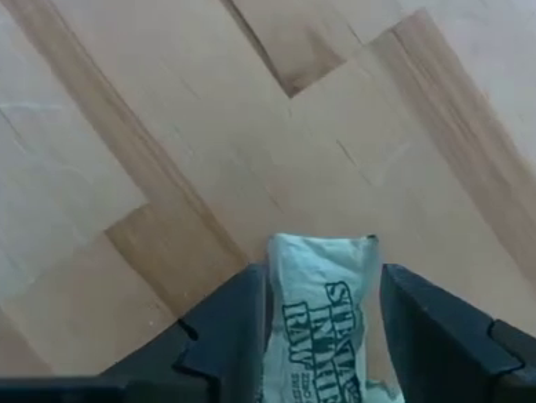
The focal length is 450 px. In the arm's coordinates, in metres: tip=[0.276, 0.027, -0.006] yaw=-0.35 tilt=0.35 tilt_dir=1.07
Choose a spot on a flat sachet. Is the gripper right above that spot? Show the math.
Flat sachet: pixel (321, 316)
Spot straight below the gripper: (333, 288)
Offset right in the picture ≈ -0.003 m
Offset up in the picture ≈ -0.005 m
Picture right, in the arm's axes = (cos(yaw), sin(yaw)) = (cos(-0.35), sin(-0.35)) = (0.939, -0.343)
Picture up, in the arm's axes = (-sin(yaw), cos(yaw)) = (0.343, 0.939)
Move = offset right × picture right + offset up × picture up = -0.003 × (0.939, -0.343) + (-0.005) × (0.343, 0.939) = (-0.005, -0.004) m
Target = tip + move = (0.276, 0.027) + (-0.005, -0.004) = (0.271, 0.023) m
Distance to move = √((-0.005)² + (-0.004)²) = 0.006 m
Lined up (within 0.02 m)? 0.006 < 0.02, so yes
